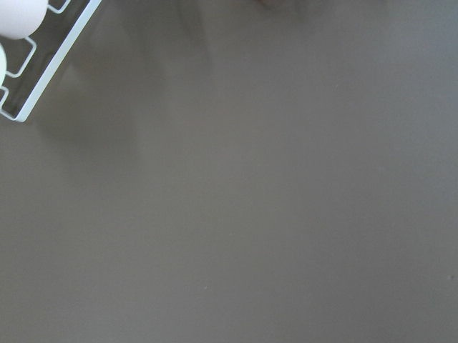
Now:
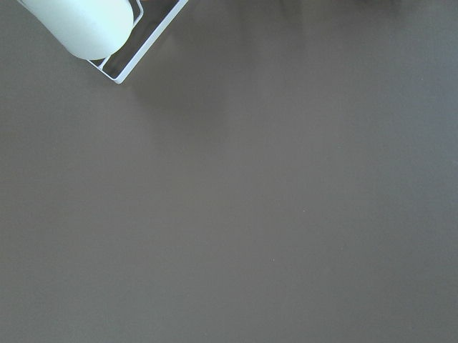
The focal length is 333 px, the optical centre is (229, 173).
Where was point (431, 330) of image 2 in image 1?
out of view
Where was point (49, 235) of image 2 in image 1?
out of view
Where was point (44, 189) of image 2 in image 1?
out of view
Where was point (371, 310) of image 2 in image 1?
out of view
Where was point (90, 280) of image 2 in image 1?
out of view
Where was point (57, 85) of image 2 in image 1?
out of view
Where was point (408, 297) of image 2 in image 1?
out of view
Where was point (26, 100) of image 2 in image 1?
out of view
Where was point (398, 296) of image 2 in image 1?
out of view
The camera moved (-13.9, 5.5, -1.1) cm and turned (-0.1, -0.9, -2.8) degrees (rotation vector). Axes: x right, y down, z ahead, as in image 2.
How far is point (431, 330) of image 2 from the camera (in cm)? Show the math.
Same point in image 1: out of view, so can't triangulate
Depth by eye ≈ 36.4 cm
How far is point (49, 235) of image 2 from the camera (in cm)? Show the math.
Same point in image 1: out of view, so can't triangulate
Depth by eye ≈ 39.3 cm
